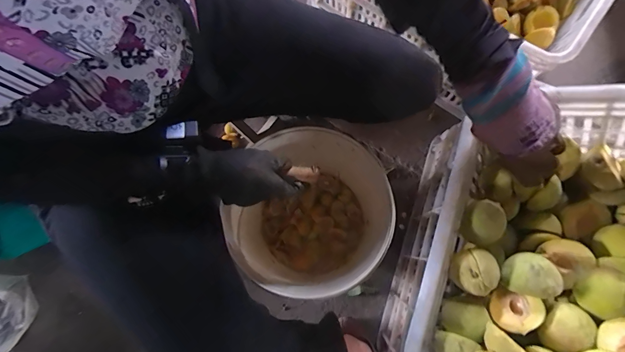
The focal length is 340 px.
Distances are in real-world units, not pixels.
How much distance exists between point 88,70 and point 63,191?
130 millimetres

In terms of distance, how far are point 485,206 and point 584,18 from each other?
15.86 inches

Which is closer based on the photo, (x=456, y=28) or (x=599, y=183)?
(x=456, y=28)

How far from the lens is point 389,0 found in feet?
1.089

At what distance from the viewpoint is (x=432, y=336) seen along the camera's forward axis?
39.8cm

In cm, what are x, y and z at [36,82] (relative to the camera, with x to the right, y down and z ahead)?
(-21.9, -7.4, 26.7)

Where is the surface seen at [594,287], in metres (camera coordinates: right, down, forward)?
(0.300, 0.119, 0.358)

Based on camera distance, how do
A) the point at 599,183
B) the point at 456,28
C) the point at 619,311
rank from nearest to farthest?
1. the point at 456,28
2. the point at 619,311
3. the point at 599,183

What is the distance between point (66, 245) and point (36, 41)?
0.822 feet

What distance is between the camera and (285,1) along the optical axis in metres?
0.460

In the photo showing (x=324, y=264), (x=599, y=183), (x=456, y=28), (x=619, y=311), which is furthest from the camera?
(x=324, y=264)

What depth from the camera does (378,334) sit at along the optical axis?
2.342 feet

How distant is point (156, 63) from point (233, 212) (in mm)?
268

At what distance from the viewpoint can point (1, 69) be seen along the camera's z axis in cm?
23.8

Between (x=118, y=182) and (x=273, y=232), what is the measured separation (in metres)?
0.427

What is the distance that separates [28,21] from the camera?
8.76 inches

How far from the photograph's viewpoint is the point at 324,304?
756mm

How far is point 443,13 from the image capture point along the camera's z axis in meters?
0.296

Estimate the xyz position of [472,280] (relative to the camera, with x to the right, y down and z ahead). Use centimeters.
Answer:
(17.9, 11.7, 37.6)

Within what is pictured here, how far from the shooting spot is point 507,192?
42.6 centimetres

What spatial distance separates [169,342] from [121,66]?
290mm

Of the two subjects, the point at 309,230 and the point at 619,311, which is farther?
the point at 309,230

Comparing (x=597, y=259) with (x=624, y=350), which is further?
(x=597, y=259)
